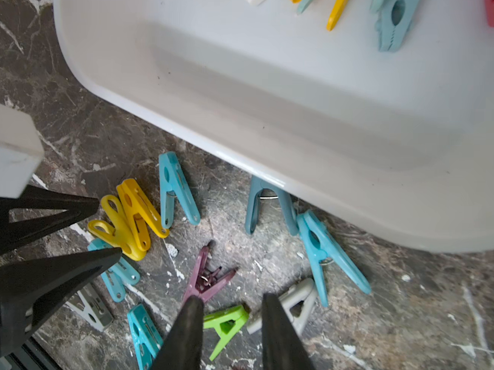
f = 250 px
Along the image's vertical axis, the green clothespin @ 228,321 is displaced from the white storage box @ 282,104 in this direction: down.
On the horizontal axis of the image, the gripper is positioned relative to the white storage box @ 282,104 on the left.
